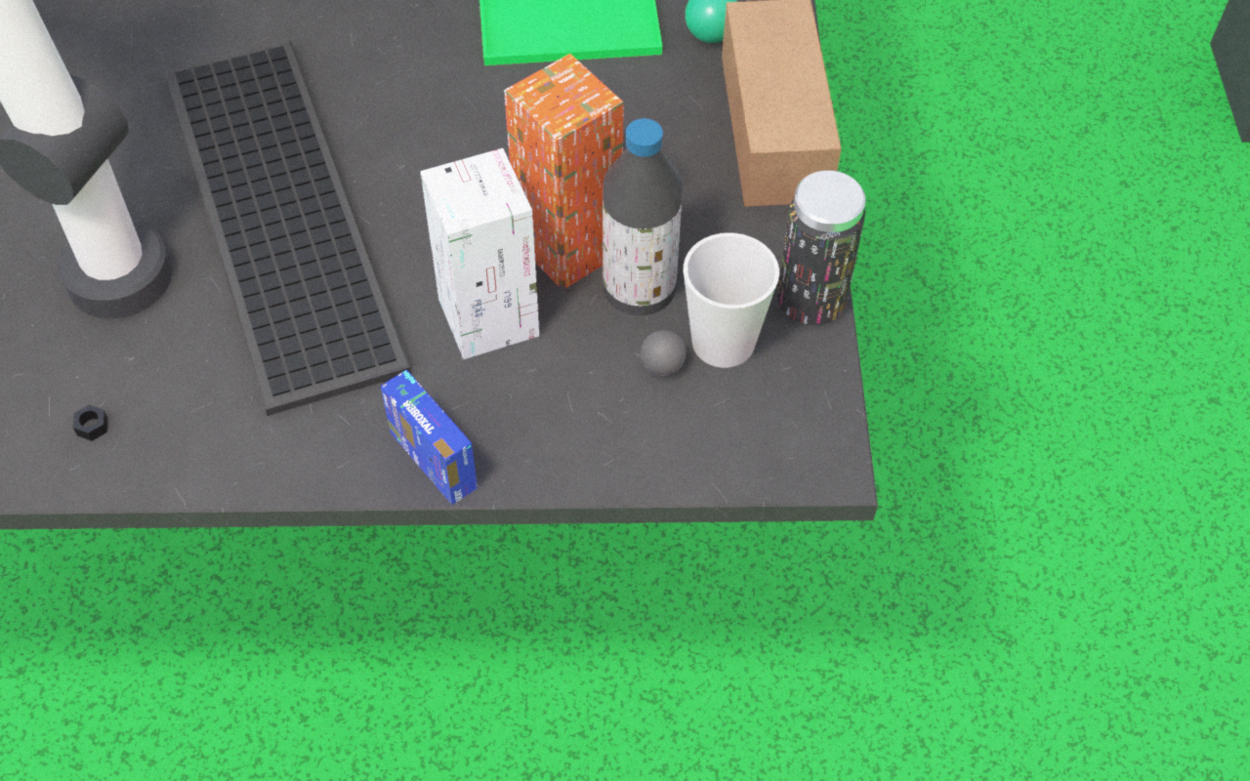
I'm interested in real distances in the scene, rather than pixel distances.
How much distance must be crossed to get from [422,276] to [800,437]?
1.252 ft

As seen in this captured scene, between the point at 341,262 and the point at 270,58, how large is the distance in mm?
278

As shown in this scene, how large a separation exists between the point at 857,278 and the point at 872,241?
3.01 inches

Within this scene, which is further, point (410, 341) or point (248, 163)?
point (248, 163)

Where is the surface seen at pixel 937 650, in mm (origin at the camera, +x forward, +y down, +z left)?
(1989, 331, -398)

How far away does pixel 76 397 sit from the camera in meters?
1.37

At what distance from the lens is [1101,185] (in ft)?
7.97

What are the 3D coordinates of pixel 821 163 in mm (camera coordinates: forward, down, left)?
(1459, -212, -183)

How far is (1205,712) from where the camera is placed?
1.95m

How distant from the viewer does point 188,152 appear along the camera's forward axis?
4.977 ft

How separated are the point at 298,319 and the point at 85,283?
0.631ft

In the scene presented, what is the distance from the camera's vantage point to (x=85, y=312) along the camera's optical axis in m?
1.42

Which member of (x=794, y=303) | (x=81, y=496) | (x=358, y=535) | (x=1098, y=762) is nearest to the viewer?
(x=81, y=496)

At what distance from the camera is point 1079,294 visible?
7.583ft

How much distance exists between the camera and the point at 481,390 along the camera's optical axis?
138.1 cm

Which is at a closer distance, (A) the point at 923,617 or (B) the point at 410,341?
(B) the point at 410,341

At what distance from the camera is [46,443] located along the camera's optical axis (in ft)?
4.41
